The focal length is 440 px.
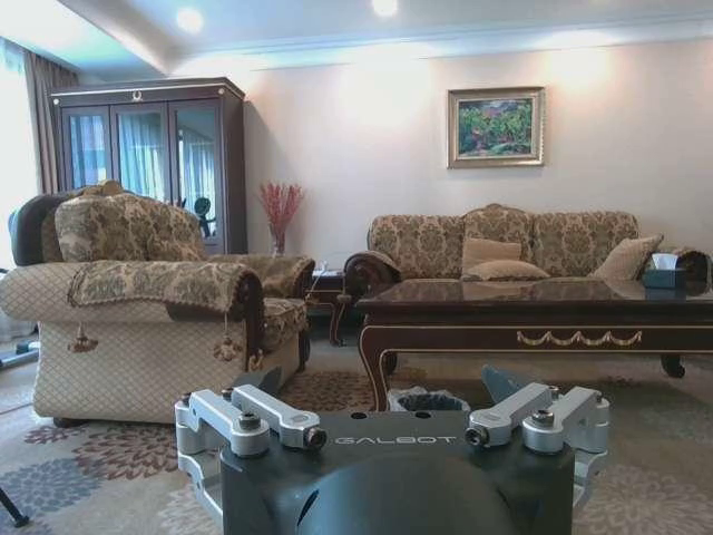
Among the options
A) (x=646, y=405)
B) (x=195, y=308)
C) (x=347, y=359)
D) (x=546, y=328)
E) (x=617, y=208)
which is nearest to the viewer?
(x=195, y=308)

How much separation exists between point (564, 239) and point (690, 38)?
6.398 feet

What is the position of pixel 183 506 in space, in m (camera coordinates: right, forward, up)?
(-0.502, 1.250, -0.666)

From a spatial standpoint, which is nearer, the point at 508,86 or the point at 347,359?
the point at 347,359

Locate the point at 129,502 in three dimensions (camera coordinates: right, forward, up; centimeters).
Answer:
(-67.1, 127.7, -66.8)

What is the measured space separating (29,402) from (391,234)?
2551mm

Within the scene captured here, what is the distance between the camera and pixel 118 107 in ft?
12.07

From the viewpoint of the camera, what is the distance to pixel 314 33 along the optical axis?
12.387 feet

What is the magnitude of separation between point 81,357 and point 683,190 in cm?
431.4

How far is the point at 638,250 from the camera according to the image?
9.661 feet

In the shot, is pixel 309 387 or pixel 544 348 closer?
pixel 544 348

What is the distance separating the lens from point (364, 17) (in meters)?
3.52

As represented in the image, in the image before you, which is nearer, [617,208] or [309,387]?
[309,387]

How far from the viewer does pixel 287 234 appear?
13.066ft

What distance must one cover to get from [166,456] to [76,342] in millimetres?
516

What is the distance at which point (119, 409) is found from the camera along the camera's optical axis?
1717 millimetres

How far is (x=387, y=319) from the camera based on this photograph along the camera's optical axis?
5.745ft

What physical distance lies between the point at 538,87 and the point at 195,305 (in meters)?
3.40

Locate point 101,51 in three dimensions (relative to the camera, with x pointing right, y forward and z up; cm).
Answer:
(-209.0, 354.2, 181.4)

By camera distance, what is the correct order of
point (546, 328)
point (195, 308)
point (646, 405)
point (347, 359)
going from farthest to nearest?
1. point (347, 359)
2. point (646, 405)
3. point (546, 328)
4. point (195, 308)

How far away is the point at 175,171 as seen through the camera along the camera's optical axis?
11.987ft

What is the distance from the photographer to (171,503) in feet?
4.16

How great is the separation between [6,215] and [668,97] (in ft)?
17.36
